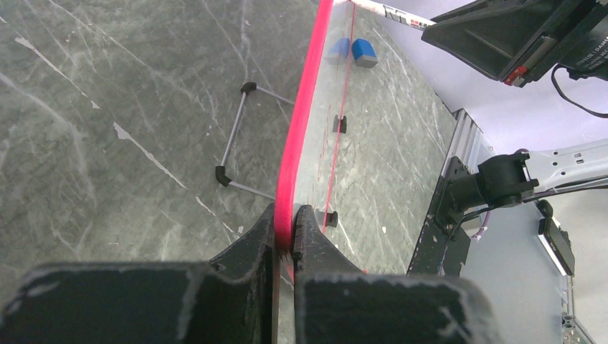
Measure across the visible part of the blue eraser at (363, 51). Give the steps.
Actual size: about 5.7 cm
Edges: (358, 38), (369, 67)
Size in the image = sqrt((369 - 358)^2 + (67 - 38)^2) = 31 px
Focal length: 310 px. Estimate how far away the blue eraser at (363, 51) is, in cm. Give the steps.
Depth = focal length * actual size / size in the image = 310 * 5.7 / 31 = 57.0 cm
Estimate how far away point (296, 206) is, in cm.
11.7
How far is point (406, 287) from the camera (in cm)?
3.3
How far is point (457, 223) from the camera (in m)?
0.60
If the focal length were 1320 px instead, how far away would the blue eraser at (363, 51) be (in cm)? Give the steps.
Depth = focal length * actual size / size in the image = 1320 * 5.7 / 31 = 242.7 cm
